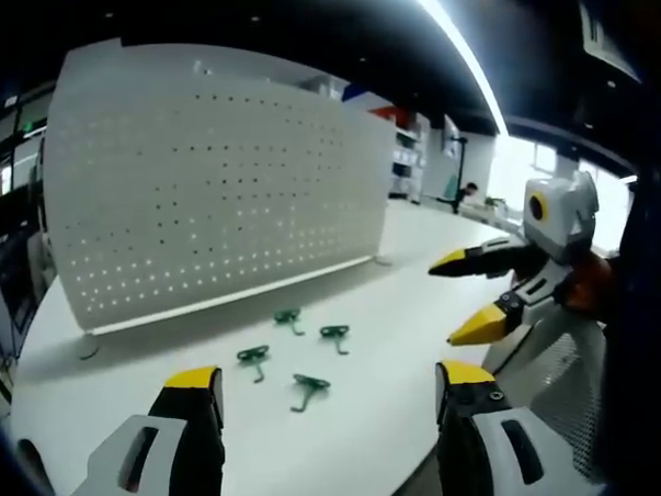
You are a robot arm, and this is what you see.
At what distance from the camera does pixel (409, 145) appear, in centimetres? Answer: Somewhere near 412.5cm.
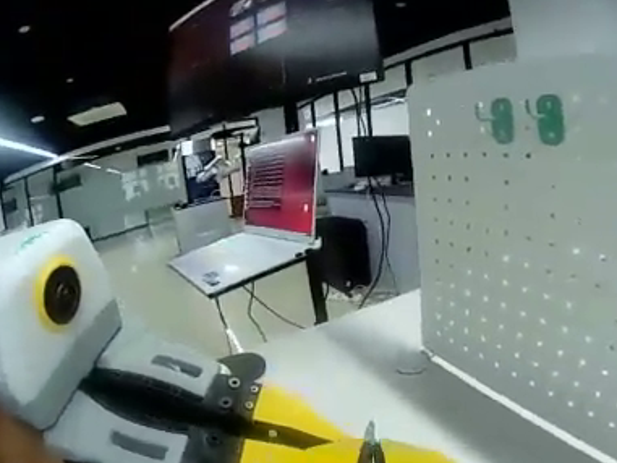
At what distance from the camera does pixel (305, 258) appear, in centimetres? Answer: Somewhere near 68.7cm.
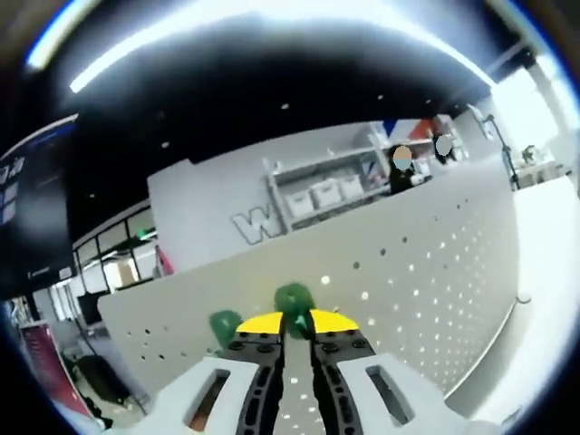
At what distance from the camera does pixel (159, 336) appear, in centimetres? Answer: Somewhere near 10.7cm.
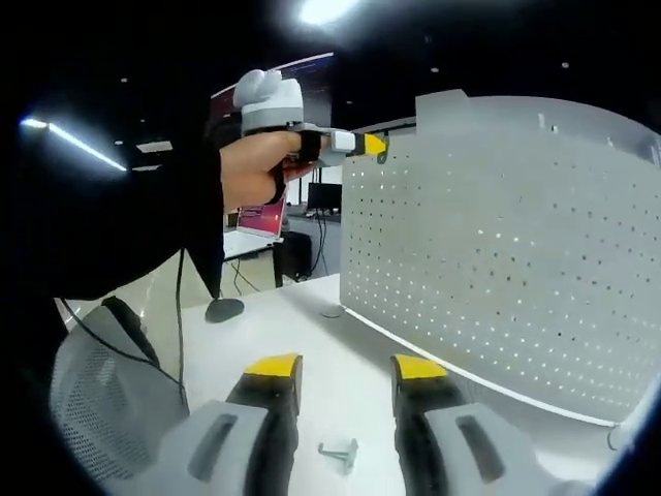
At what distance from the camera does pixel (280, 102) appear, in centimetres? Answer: Somewhere near 17.5cm.
